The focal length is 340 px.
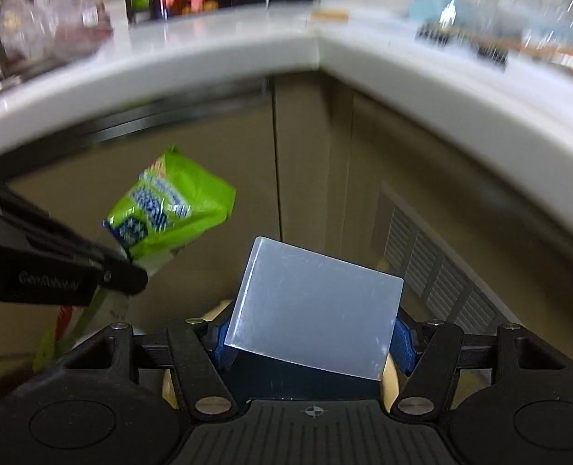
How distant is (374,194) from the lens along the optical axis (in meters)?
0.36

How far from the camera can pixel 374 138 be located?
0.33 metres

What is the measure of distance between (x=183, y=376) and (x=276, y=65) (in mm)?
322

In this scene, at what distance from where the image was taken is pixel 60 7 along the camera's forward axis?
0.47 meters

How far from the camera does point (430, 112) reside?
0.21m

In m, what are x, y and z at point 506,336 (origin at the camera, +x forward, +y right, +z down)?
(0.076, 0.059, 0.029)

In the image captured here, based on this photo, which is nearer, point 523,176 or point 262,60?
point 523,176

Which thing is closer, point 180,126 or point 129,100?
point 129,100

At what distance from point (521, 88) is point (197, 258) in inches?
17.29

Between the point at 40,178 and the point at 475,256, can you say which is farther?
the point at 40,178

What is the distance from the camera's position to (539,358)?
0.07m

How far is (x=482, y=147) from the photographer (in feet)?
0.58

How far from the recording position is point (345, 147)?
15.19 inches

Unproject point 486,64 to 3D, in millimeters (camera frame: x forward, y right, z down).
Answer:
(179, 129, -111)

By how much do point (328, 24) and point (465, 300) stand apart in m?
0.30

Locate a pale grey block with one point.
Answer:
(315, 310)

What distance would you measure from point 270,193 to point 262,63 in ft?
0.61

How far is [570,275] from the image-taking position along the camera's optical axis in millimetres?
155
